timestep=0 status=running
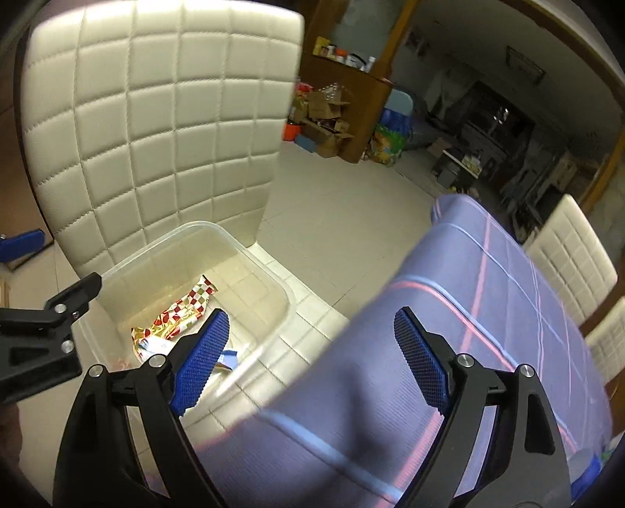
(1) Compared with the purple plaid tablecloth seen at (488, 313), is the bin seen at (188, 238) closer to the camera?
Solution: no
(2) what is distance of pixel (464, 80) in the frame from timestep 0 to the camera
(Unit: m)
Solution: 3.510 m
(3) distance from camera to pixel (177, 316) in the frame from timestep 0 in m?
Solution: 0.376 m
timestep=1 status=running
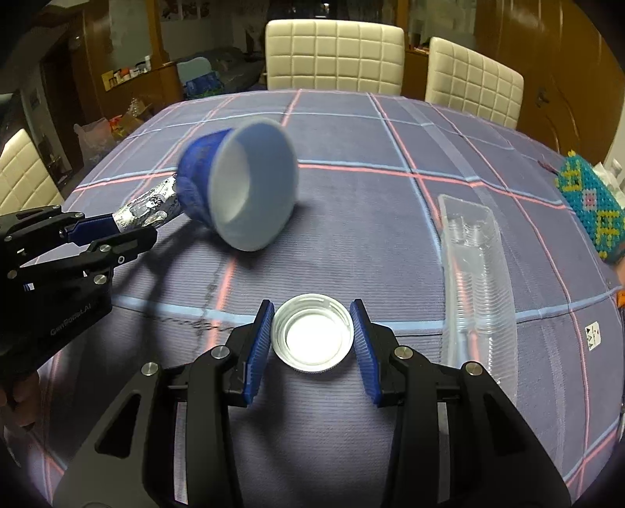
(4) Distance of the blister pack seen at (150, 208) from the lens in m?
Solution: 0.133 m
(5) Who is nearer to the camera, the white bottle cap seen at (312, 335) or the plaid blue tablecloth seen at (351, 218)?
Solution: the white bottle cap
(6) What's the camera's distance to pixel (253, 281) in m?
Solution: 0.148 m
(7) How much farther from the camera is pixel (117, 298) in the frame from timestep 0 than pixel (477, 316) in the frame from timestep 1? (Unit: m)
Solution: 0.143 m
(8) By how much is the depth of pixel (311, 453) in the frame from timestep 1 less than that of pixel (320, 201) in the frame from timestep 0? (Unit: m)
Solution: 1.505 m
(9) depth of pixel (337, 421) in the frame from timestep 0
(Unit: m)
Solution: 0.109 m
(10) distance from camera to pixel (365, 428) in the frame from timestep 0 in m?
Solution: 0.107 m
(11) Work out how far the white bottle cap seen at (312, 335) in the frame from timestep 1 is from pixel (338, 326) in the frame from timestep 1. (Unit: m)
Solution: 0.014 m
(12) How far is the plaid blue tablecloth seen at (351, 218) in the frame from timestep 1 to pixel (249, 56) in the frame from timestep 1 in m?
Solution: 5.852 m
